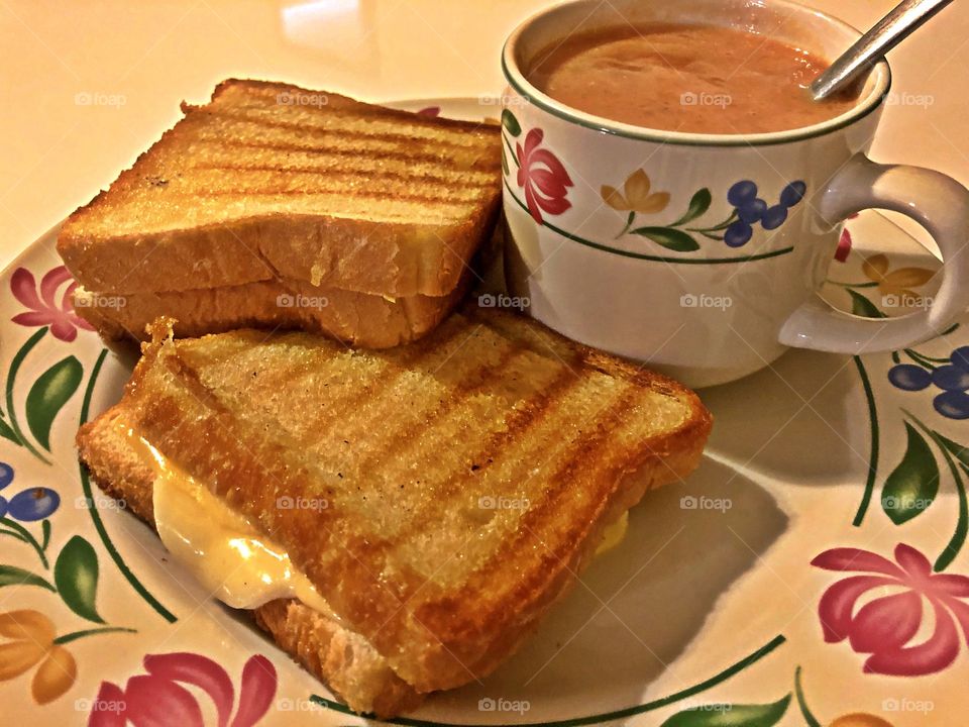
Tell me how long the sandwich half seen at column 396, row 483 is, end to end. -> 12.5 cm
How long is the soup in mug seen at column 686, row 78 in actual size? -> 7.2 cm
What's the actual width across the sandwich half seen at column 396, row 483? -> 7.7 cm
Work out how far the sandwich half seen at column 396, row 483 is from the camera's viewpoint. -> 25.6 cm
